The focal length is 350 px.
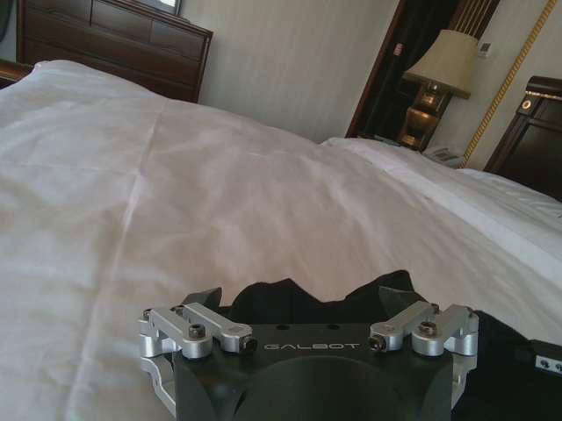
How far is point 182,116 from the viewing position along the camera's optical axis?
34.85 inches

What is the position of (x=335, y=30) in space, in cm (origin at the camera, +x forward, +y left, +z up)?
(303.5, -47.0, 162.5)

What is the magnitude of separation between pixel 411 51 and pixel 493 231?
9.217 ft

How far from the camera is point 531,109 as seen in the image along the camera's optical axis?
1745 millimetres

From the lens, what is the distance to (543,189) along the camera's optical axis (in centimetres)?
165.9

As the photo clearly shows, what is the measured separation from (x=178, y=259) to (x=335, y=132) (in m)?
3.331

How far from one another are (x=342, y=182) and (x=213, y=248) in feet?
1.572

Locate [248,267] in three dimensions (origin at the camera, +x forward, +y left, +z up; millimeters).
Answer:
(388, 38, -59)

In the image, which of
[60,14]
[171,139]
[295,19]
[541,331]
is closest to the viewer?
[541,331]

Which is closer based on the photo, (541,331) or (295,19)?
(541,331)

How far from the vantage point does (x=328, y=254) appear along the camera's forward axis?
478 millimetres

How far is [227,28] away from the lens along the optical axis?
2802 millimetres

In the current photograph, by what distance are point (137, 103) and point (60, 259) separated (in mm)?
680

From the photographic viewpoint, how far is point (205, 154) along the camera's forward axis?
672mm

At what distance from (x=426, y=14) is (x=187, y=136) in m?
3.072

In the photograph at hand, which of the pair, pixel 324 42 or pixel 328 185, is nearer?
pixel 328 185

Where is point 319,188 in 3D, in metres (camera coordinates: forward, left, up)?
(0.739, -0.078, 0.056)

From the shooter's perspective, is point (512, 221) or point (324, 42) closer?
point (512, 221)

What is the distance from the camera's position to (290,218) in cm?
54.4

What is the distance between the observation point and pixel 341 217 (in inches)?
24.47

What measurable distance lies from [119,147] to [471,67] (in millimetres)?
2172

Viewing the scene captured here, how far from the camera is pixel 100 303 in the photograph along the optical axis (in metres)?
0.257

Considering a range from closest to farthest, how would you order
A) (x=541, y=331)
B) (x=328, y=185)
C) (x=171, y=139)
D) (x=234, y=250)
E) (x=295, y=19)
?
1. (x=234, y=250)
2. (x=541, y=331)
3. (x=171, y=139)
4. (x=328, y=185)
5. (x=295, y=19)
